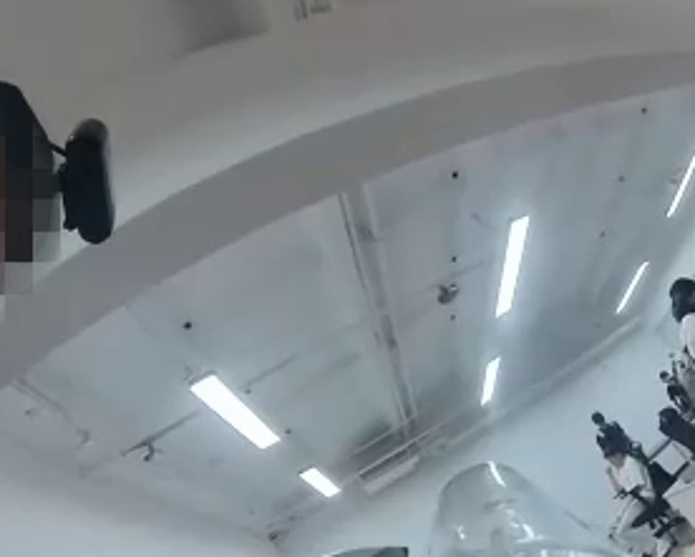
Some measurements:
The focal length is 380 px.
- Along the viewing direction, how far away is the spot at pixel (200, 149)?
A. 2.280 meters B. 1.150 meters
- B
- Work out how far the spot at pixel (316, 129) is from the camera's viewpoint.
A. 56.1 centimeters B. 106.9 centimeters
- B
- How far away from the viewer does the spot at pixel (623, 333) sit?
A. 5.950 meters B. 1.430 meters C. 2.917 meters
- A
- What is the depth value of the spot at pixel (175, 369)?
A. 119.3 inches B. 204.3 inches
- A
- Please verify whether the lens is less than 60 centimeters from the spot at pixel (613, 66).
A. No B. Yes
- A
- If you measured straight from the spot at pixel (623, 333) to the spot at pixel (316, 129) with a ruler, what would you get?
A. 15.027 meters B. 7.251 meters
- B
